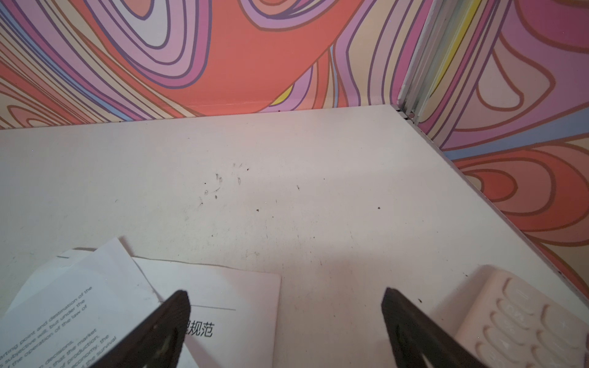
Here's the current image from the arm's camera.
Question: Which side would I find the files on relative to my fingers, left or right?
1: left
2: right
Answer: 1: left

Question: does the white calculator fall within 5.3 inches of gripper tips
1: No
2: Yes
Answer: 1: No

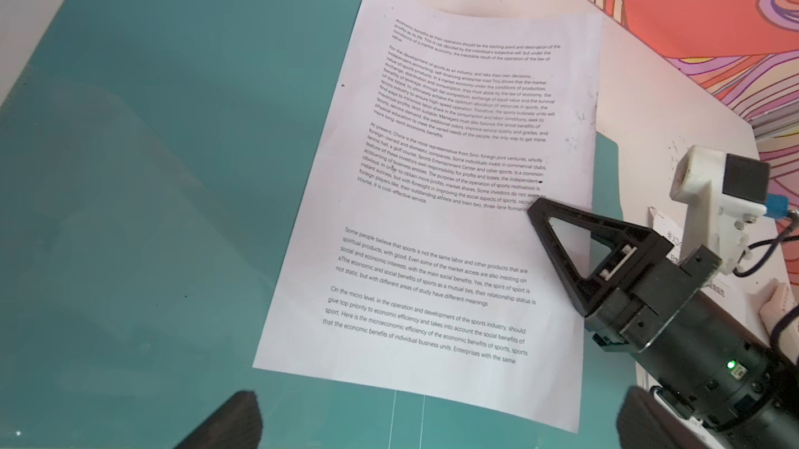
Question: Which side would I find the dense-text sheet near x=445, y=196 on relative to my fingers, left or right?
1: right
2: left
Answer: 1: right

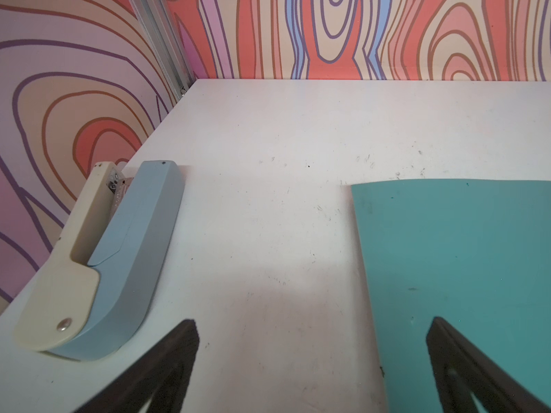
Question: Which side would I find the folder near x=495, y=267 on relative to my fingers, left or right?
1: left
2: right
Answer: 2: right

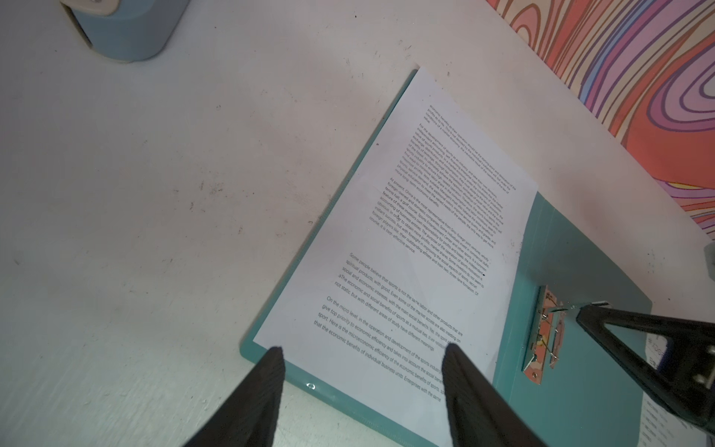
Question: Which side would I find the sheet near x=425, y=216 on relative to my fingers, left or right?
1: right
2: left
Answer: 1: right

